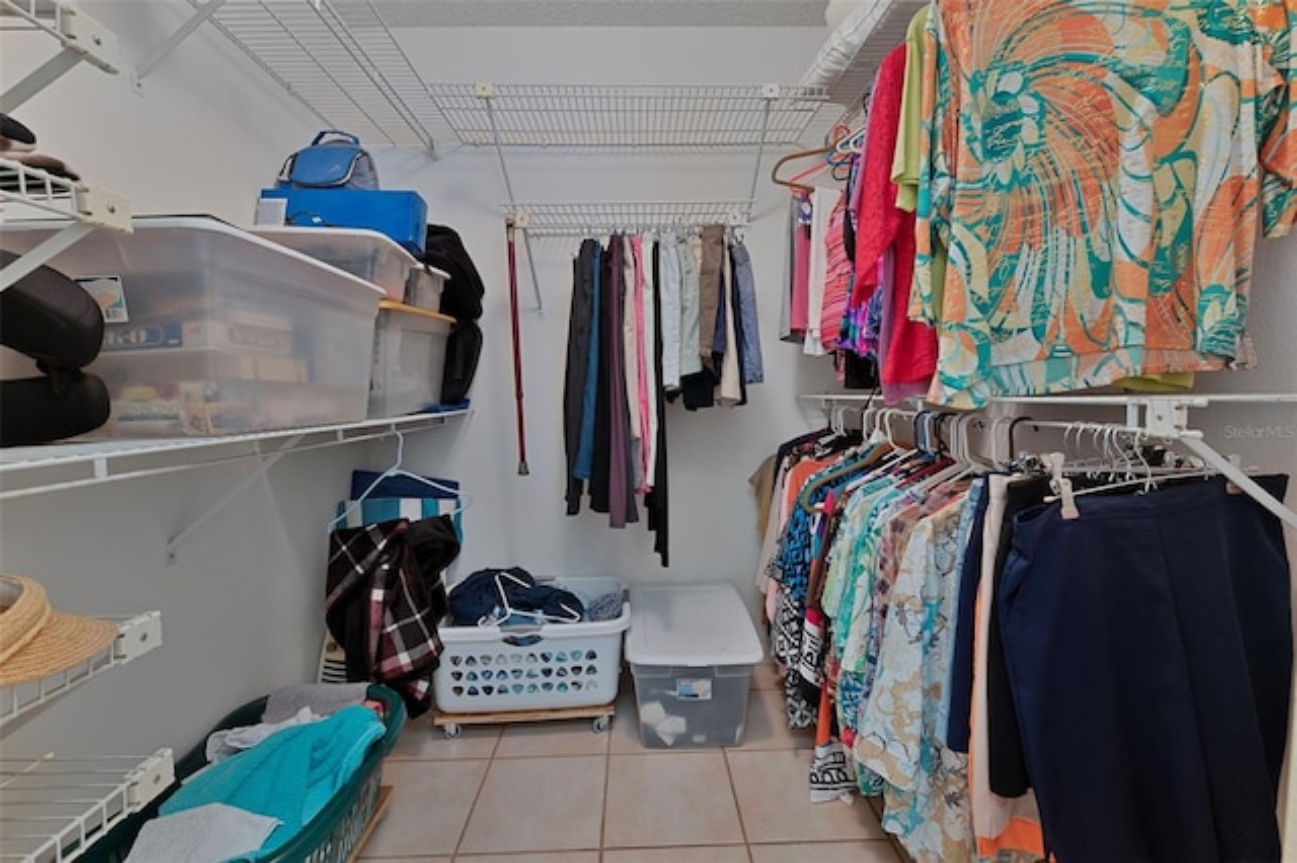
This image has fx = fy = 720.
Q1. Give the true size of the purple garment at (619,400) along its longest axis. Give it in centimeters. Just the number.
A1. 81.4

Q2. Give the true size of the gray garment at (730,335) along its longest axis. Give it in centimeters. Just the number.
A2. 46.4

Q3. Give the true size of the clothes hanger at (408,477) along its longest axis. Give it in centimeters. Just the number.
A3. 47.1

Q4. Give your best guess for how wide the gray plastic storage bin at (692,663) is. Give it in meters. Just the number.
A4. 0.438

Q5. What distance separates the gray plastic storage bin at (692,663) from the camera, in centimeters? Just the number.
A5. 193.4

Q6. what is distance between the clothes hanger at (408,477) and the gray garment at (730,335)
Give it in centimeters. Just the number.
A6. 114.6

